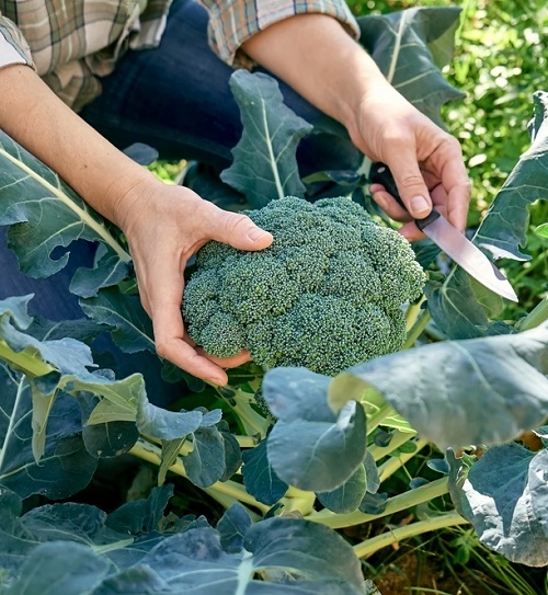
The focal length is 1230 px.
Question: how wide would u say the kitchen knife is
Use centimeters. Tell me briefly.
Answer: roughly 1.8 cm

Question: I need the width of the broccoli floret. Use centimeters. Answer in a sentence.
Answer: My estimate is 16.7 cm.

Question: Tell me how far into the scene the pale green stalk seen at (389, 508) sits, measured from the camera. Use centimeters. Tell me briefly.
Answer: Looks like 89.9 cm.

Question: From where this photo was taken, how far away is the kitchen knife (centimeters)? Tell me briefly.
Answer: About 90.4 cm from the camera.

